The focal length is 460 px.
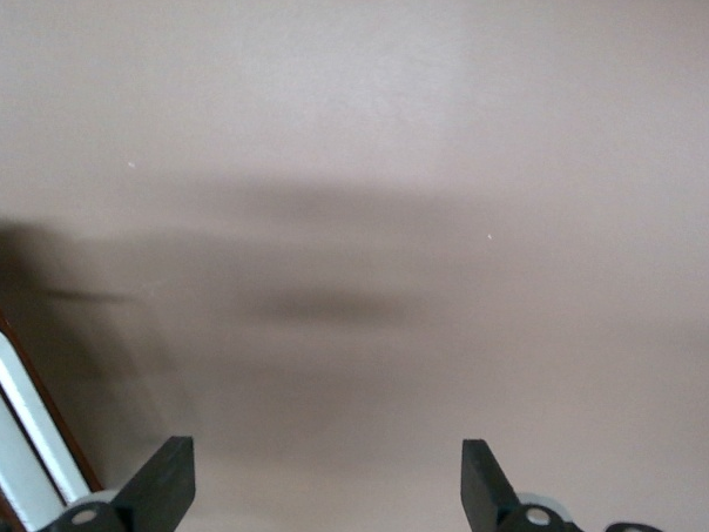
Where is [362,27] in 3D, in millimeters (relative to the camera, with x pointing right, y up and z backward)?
(6, 197, -380)

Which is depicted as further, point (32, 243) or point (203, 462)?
point (203, 462)

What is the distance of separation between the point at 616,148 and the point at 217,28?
1.192 ft

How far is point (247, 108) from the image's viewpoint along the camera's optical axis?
40.1cm

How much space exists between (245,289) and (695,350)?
476 mm

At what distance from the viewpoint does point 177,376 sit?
1.592 ft

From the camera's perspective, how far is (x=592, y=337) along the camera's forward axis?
1.544 ft

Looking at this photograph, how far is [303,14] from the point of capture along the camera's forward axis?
1.241 ft

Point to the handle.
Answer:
(20, 430)

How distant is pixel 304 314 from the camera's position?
0.462 meters

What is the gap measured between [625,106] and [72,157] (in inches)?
19.49

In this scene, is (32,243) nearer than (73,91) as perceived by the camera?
No

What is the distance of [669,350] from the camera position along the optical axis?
0.476m

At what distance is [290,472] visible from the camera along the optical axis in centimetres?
52.7

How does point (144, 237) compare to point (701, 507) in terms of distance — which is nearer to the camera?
point (144, 237)

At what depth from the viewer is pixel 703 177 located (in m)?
0.418

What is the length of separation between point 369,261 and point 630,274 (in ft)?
0.857

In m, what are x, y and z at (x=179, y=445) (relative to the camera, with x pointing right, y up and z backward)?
(-0.052, -0.054, -0.134)
